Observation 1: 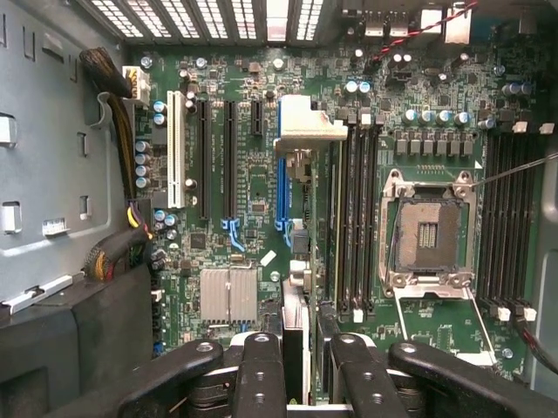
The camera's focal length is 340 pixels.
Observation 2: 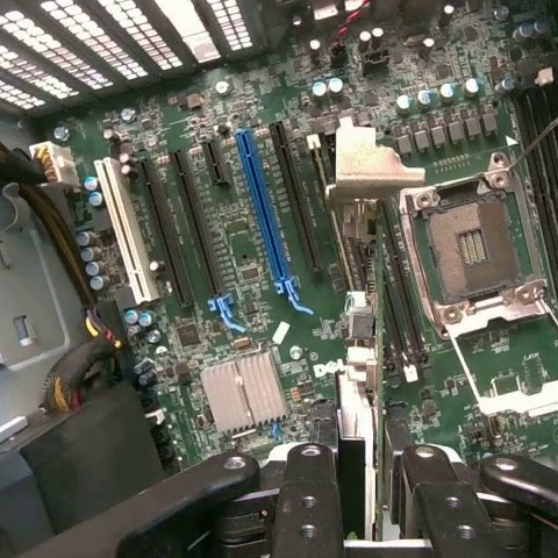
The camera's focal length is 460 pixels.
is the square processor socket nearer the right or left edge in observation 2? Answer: right
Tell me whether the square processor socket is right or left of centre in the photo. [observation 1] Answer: right
